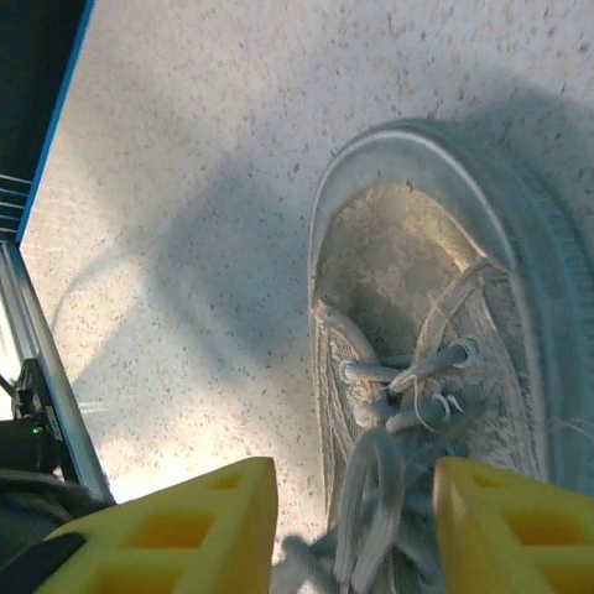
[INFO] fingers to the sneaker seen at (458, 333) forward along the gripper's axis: 5.9 cm
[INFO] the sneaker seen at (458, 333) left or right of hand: right
